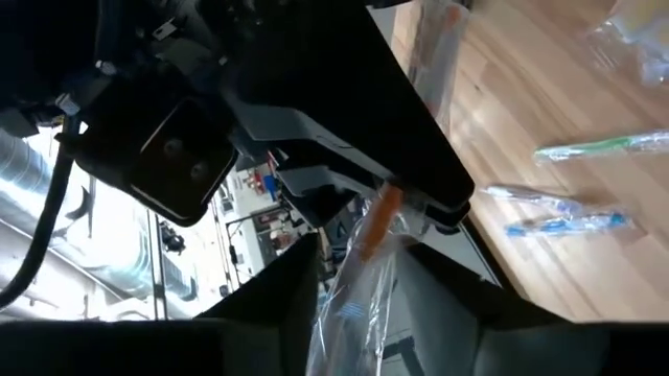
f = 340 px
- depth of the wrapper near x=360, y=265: 103 mm
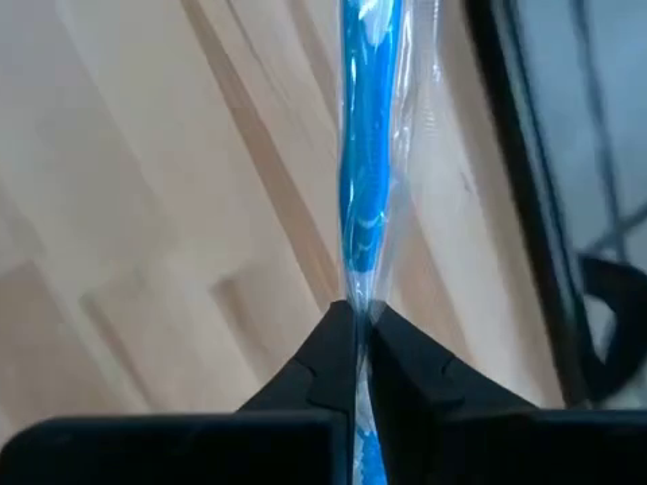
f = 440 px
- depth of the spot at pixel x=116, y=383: 176 mm
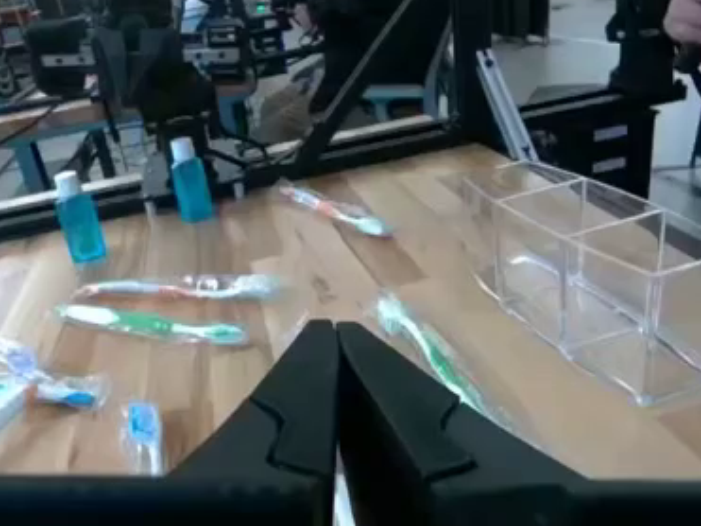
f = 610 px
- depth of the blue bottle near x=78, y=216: 595 mm
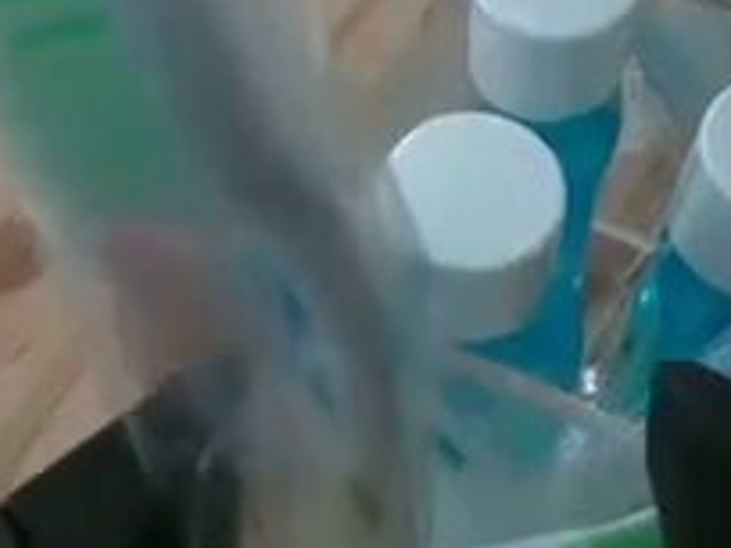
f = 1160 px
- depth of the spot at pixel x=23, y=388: 237 mm
